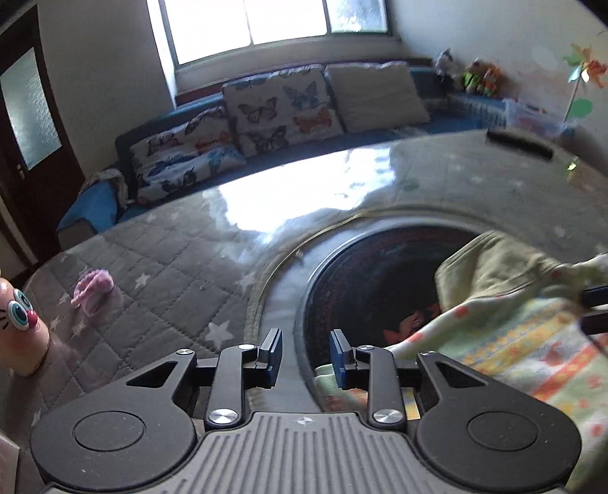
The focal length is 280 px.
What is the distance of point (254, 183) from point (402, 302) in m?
0.294

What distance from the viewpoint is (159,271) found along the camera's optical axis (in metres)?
0.290

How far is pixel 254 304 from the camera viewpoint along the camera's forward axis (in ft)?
0.774

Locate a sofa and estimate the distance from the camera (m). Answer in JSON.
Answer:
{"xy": [288, 110], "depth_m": 1.433}

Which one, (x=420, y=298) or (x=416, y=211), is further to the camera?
(x=416, y=211)

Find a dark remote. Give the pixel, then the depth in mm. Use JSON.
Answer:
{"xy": [520, 144], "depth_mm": 429}

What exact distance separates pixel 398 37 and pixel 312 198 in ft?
9.343

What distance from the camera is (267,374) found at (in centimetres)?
10.2

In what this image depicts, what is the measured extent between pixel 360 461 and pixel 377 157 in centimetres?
45.2

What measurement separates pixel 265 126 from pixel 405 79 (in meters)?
0.985

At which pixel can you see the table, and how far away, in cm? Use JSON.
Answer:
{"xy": [171, 288], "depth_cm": 26.6}

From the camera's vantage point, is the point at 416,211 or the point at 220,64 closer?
the point at 416,211

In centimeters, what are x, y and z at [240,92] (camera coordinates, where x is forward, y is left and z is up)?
(135.3, 37.3, 98.5)

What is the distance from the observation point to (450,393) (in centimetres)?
6.3

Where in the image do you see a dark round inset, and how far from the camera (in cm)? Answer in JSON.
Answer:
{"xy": [380, 273], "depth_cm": 24.3}

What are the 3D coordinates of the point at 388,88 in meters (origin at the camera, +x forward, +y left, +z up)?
(1.489, -0.518, 1.131)

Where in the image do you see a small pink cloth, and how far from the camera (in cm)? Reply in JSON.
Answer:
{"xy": [93, 288], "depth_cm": 26.1}

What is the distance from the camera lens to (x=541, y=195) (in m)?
0.296

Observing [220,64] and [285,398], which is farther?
[220,64]

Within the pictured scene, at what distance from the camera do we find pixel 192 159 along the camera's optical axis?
135.2 cm

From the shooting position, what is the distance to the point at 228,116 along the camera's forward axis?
1.414m

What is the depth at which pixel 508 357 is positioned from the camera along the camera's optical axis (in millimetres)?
132
